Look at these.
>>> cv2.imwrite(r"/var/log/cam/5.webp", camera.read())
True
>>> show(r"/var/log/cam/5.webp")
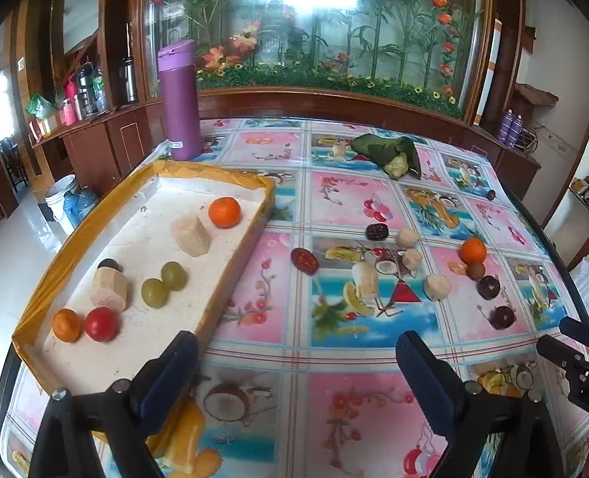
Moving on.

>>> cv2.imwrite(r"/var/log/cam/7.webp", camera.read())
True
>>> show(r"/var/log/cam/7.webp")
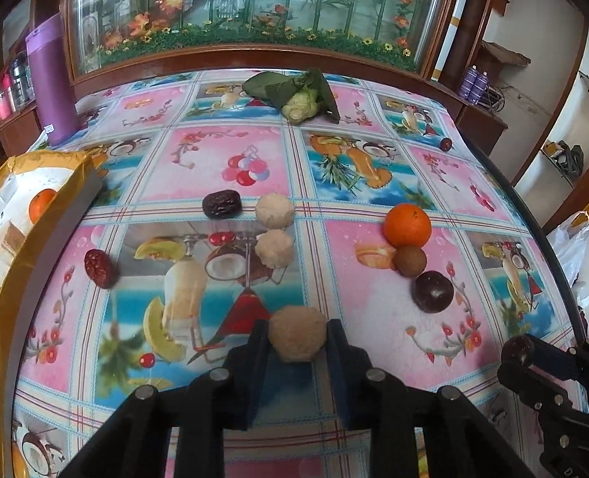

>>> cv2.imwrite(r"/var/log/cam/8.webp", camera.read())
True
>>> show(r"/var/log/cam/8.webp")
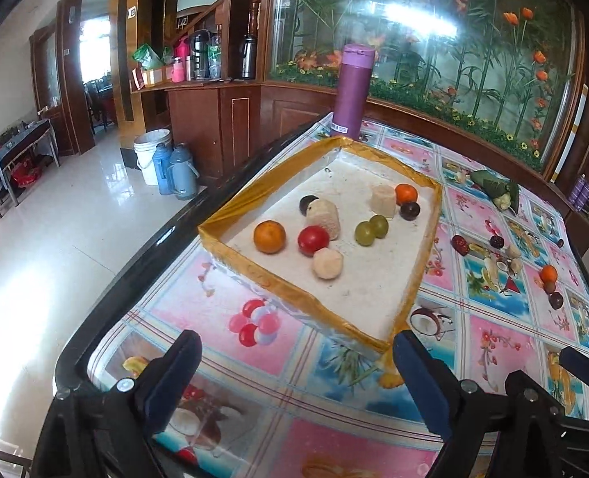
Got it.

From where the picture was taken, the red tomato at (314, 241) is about 9.3 in away.
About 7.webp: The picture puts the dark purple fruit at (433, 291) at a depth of 5.3 in.
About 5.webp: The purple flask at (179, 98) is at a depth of 13.4 in.
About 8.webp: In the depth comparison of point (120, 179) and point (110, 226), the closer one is point (110, 226).
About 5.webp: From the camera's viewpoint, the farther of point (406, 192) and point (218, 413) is point (406, 192).
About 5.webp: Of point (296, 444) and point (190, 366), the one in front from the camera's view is point (190, 366).
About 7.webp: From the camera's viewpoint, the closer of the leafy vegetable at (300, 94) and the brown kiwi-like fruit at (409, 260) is the brown kiwi-like fruit.
